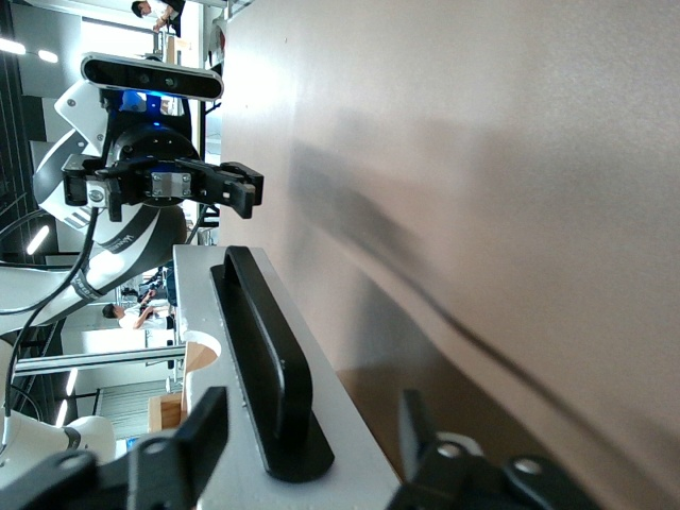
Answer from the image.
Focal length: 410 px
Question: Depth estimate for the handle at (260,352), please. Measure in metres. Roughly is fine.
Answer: About 0.21 metres

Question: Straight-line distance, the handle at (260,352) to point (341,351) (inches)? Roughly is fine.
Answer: About 11 inches

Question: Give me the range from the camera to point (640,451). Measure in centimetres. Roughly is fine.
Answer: About 18 centimetres

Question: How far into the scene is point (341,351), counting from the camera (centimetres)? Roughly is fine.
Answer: About 48 centimetres

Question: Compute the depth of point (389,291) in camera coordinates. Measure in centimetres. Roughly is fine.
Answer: About 37 centimetres

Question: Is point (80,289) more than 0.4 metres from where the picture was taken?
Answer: Yes

